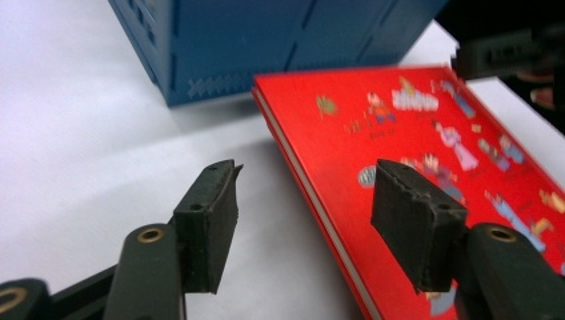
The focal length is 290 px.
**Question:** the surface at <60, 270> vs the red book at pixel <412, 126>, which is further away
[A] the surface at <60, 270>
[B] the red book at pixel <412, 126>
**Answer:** B

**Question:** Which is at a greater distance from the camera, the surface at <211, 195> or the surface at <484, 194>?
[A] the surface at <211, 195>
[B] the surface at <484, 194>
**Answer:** B

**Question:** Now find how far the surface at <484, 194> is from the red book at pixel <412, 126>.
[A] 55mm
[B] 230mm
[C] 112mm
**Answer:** A

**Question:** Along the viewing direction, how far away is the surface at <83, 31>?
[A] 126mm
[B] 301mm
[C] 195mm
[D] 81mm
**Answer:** C

